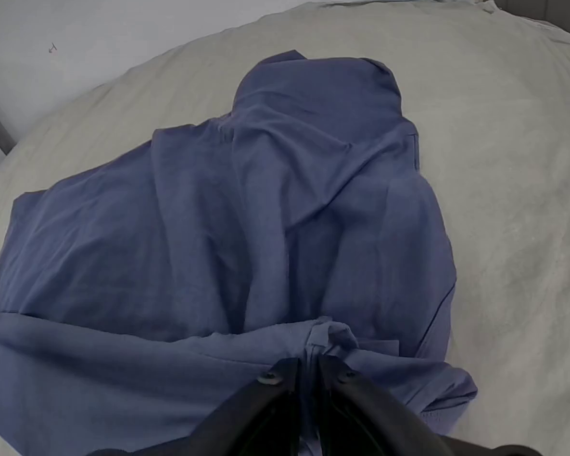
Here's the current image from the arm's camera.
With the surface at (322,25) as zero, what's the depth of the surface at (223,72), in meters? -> -0.073
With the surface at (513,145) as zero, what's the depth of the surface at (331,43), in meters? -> 0.181
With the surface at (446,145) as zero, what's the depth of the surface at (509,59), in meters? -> 0.055
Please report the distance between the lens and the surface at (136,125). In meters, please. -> 0.327
